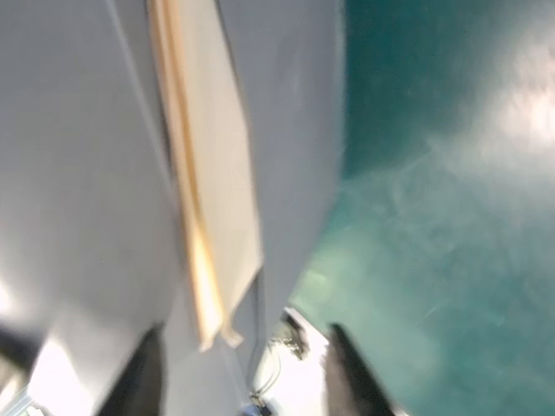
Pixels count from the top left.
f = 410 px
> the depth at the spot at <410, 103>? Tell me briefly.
The z-distance from the camera to the spot at <410, 103> is 16.7 centimeters.
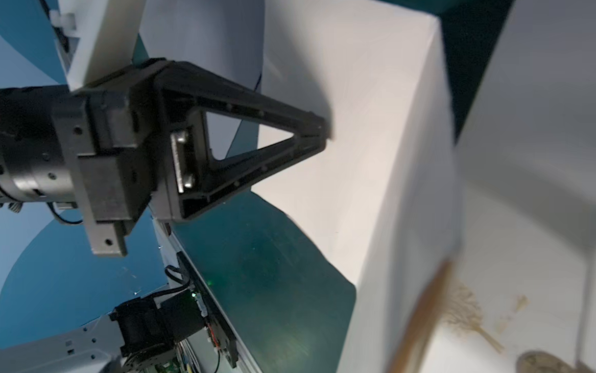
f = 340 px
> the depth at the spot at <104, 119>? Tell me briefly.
The z-distance from the camera to the spot at <104, 119> is 11.2 centimeters.
